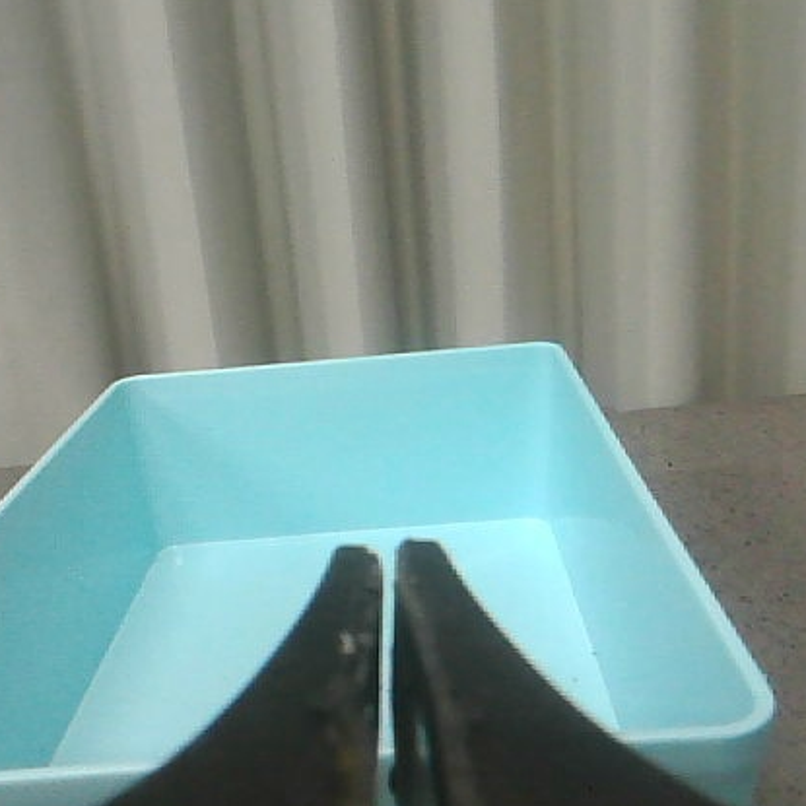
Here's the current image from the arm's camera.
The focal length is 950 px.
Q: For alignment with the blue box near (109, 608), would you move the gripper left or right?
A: left
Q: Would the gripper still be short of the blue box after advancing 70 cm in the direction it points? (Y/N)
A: N
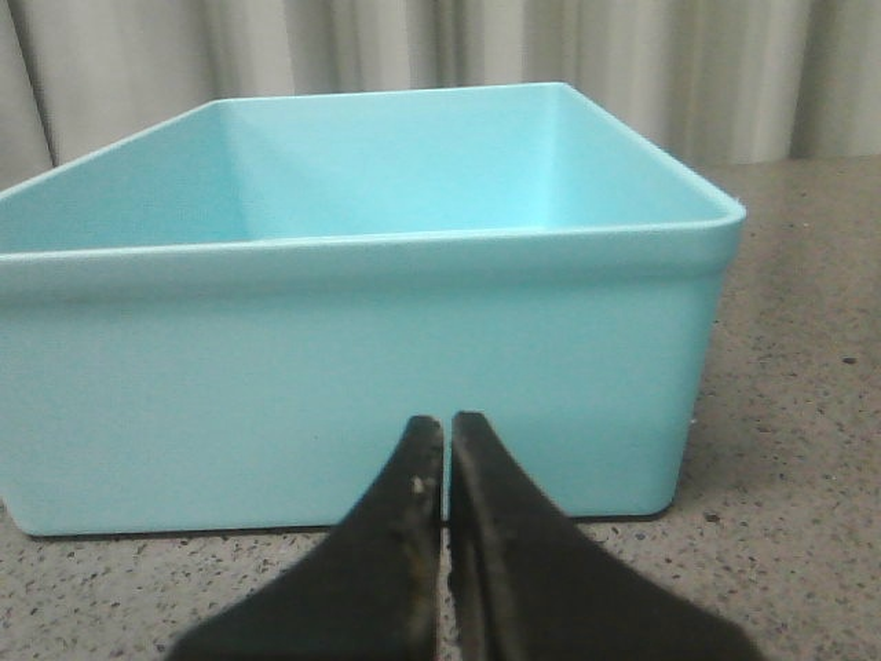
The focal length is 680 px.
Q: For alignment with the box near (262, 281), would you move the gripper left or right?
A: left
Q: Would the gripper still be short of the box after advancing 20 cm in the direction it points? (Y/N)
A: N
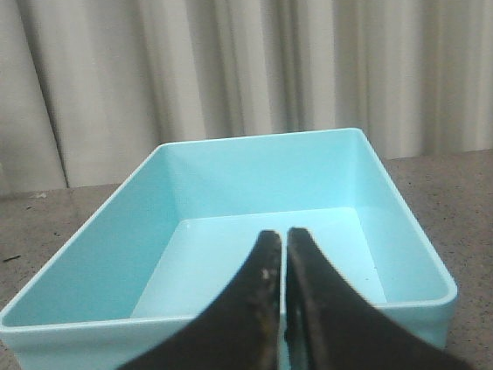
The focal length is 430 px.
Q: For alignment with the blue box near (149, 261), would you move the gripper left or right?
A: left
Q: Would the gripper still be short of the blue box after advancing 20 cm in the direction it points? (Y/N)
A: Y
